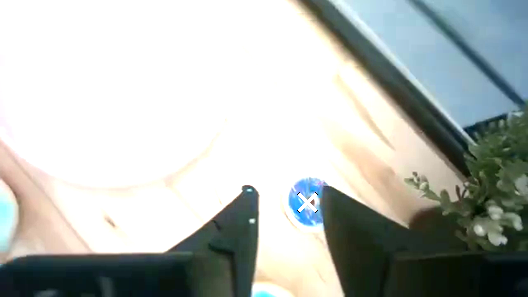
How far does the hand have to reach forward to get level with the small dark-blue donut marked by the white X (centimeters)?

12.2 centimeters

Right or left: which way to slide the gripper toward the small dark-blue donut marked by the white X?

right

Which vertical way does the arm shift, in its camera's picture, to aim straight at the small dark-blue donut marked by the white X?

down

